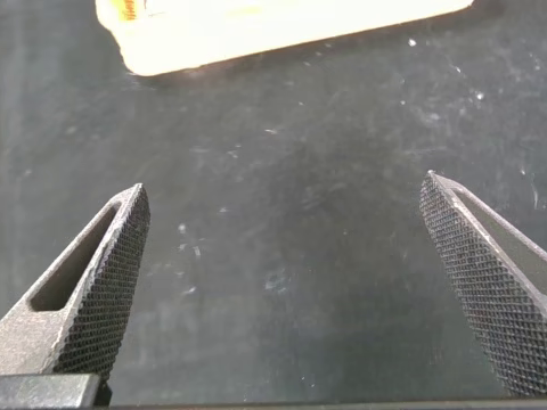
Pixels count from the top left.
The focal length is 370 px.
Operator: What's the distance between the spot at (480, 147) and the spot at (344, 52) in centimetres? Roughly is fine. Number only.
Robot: 17
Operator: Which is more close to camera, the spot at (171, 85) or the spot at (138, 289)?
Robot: spot at (138, 289)
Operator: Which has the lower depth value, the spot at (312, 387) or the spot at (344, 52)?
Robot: spot at (312, 387)
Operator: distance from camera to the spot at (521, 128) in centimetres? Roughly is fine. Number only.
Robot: 37
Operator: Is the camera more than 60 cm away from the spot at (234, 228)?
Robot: no
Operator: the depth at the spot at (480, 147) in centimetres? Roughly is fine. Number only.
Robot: 36
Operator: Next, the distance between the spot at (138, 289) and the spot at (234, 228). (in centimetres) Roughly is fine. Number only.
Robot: 10
